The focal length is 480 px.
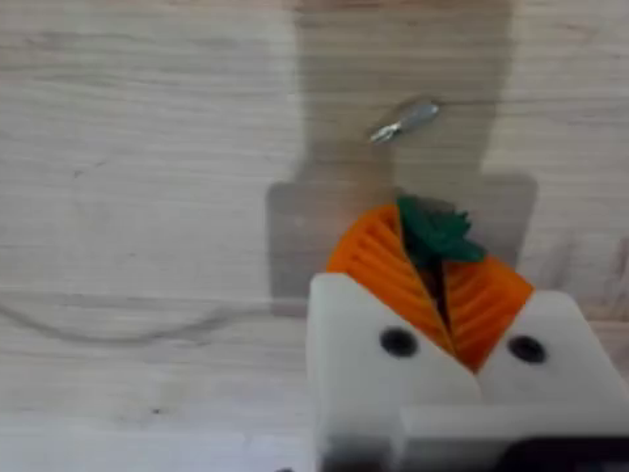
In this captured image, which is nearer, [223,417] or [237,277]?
[237,277]

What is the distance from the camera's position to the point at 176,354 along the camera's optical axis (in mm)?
216

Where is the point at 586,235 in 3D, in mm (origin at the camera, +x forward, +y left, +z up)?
(204, -113, 0)

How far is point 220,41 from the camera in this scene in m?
0.164

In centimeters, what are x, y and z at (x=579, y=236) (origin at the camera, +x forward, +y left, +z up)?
(20.4, -11.0, 0.0)

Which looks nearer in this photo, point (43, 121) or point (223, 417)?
point (43, 121)

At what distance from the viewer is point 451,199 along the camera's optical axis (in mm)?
193

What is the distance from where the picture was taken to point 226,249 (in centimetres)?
19.6

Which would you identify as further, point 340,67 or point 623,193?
point 623,193

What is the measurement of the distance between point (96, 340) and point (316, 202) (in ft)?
0.384

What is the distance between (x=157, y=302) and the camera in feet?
0.671

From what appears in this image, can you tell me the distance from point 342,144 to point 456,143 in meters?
0.043

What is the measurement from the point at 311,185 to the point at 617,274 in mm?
139

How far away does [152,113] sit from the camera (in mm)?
172

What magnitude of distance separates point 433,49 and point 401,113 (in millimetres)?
24

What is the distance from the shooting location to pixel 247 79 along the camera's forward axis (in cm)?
17.0

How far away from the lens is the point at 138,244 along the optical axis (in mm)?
193
